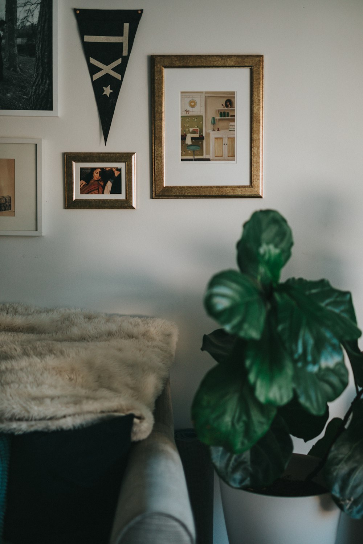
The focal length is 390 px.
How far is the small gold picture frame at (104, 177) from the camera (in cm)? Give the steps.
Edge pixels: (64, 181), (135, 181)
Physical size ≈ 28.4 cm
Size in the image = 135 - 64 = 71 px
Depth = focal length × physical size / size in the image = 390 × 28.4 / 71 = 156.0 cm
